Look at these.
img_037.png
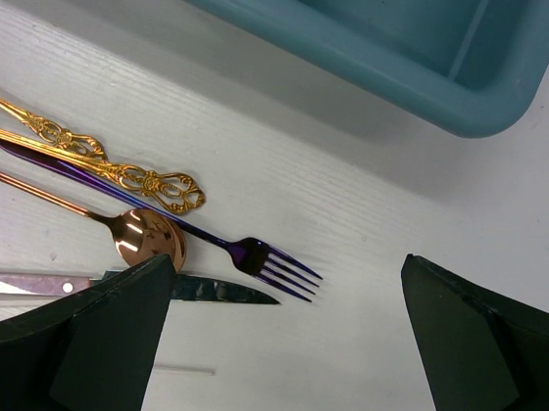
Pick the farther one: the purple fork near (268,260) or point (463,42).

the purple fork near (268,260)

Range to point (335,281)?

about 0.259 m

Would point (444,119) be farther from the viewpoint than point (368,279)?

no

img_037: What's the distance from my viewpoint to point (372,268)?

about 0.261 m

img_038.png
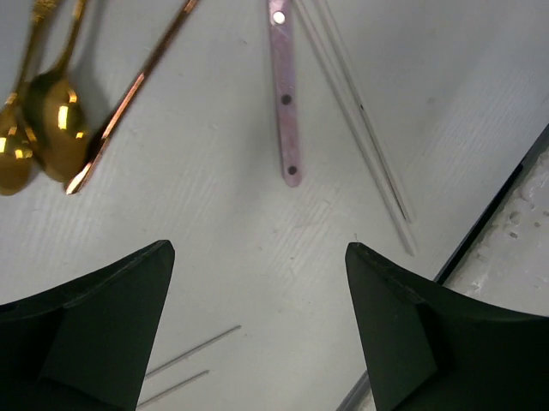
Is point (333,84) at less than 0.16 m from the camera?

no

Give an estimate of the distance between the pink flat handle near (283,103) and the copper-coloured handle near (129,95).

about 0.094 m

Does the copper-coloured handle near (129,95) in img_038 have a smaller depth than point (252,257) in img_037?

yes

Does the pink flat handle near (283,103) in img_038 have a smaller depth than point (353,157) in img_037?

yes

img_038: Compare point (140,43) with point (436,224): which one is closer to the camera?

point (140,43)

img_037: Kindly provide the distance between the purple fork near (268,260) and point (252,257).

about 0.011 m

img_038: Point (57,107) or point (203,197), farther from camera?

point (203,197)

